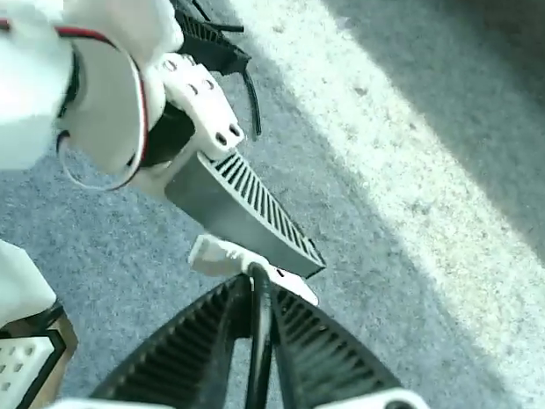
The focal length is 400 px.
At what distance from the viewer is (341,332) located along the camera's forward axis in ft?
0.32

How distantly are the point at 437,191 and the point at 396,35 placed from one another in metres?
0.14

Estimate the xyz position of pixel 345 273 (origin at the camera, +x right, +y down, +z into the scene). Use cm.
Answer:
(5.1, 4.8, 27.7)

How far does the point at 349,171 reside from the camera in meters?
0.30

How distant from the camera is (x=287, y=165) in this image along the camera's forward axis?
0.966 ft

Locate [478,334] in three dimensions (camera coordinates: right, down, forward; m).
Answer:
(0.144, 0.091, 0.274)

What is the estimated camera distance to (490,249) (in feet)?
0.97

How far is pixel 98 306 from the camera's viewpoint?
0.25m

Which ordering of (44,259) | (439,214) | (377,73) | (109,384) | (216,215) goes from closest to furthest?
(109,384) < (216,215) < (44,259) < (439,214) < (377,73)

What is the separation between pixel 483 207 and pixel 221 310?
10.52 inches

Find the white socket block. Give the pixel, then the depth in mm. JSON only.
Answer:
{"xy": [224, 256], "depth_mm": 155}

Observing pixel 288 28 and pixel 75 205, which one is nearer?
pixel 75 205

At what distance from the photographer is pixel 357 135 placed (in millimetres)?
312

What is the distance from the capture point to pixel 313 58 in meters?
0.33

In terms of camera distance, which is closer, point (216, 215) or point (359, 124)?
point (216, 215)

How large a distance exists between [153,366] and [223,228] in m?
0.07

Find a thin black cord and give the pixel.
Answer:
(253, 348)

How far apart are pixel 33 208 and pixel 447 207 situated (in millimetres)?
294

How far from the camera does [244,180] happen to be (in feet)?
0.49
